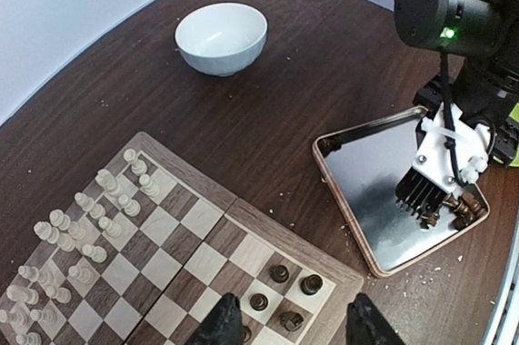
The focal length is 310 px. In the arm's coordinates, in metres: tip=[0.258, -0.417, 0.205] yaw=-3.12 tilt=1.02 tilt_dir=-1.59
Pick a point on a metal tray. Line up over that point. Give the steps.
Metal tray: pixel (363, 172)
Spot straight below the gripper: (283, 322)
Gap right in the image ≈ 0.086 m
Gap up in the image ≈ 0.161 m
Image right, in the arm's axes = (cos(yaw), sin(yaw)) = (cos(-3.12), sin(-3.12)) = (-1.000, -0.022)
Image up, in the arm's axes = (-sin(yaw), cos(yaw)) = (0.022, -1.000)
Move = gap right × image right + gap up × image up = 0.086 × (-1.000, -0.022) + 0.161 × (0.022, -1.000) = (-0.082, -0.163) m
Goal = tip + move = (0.258, -0.417) + (-0.082, -0.163) = (0.176, -0.580) m
Length of the move = √((-0.082)² + (-0.163)²) = 0.182 m
Lined up before moving (within 0.02 m)? 0.182 ≥ 0.02, so no
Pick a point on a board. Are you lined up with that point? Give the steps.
Board: pixel (197, 244)
Spot straight below the gripper: (283, 322)
Gap right in the image ≈ -0.080 m
Gap up in the image ≈ 0.066 m
Image right, in the arm's axes = (cos(yaw), sin(yaw)) = (cos(-3.12), sin(-3.12)) = (-1.000, -0.022)
Image up, in the arm's axes = (-sin(yaw), cos(yaw)) = (0.022, -1.000)
Move = gap right × image right + gap up × image up = -0.080 × (-1.000, -0.022) + 0.066 × (0.022, -1.000) = (0.081, -0.064) m
Goal = tip + move = (0.258, -0.417) + (0.081, -0.064) = (0.339, -0.481) m
Length of the move = √(0.081² + (-0.064)²) = 0.103 m
Lined up (within 0.02 m)? 0.103 ≥ 0.02, so no
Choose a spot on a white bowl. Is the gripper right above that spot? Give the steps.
White bowl: pixel (220, 38)
Spot straight below the gripper: (283, 322)
Gap right in the image ≈ -0.098 m
Gap up in the image ≈ 0.350 m
Image right, in the arm's axes = (cos(yaw), sin(yaw)) = (cos(-3.12), sin(-3.12)) = (-1.000, -0.022)
Image up, in the arm's axes = (-sin(yaw), cos(yaw)) = (0.022, -1.000)
Move = gap right × image right + gap up × image up = -0.098 × (-1.000, -0.022) + 0.350 × (0.022, -1.000) = (0.106, -0.348) m
Goal = tip + move = (0.258, -0.417) + (0.106, -0.348) = (0.364, -0.765) m
Length of the move = √(0.106² + (-0.348)²) = 0.364 m
Lined up (within 0.02 m)? 0.364 ≥ 0.02, so no
